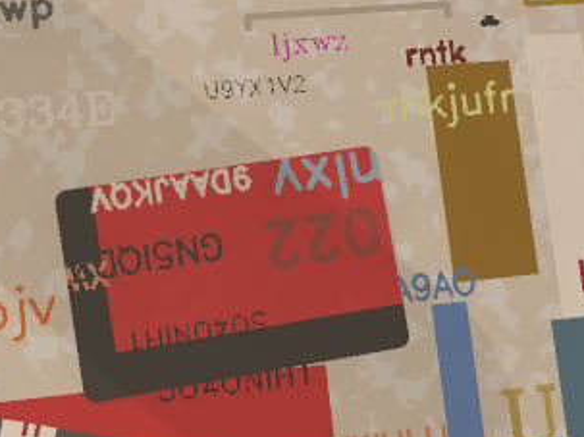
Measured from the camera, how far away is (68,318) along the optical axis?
0.826 feet

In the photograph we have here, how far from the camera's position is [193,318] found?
0.26 m

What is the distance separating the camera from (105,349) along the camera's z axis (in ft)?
0.83

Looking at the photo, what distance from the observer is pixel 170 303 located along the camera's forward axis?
0.26 meters

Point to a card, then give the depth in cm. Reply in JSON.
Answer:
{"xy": [230, 272], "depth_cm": 26.2}

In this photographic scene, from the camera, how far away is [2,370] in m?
0.25

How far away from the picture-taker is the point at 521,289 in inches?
11.05
